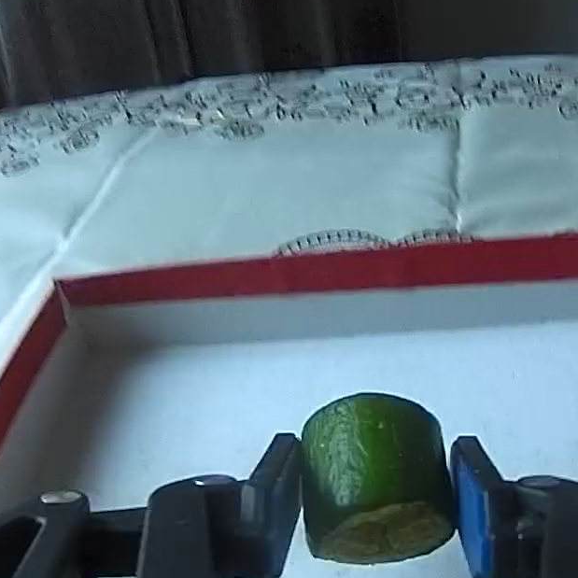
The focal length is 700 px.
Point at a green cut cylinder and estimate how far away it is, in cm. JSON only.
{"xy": [375, 479], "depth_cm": 13.0}
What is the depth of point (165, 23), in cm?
77.9
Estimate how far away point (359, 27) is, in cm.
119.3
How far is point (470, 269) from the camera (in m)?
0.246
